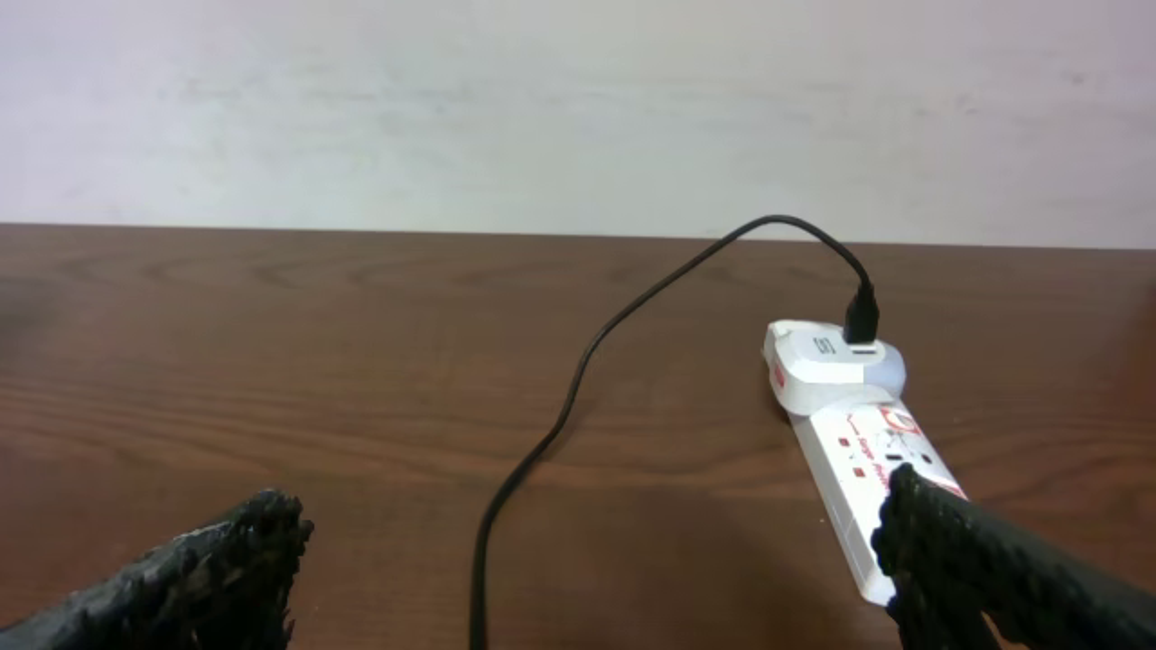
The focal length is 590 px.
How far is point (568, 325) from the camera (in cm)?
46.7
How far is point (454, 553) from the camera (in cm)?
28.4
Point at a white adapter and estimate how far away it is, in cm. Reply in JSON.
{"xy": [837, 380], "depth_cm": 32.5}
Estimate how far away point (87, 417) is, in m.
0.369
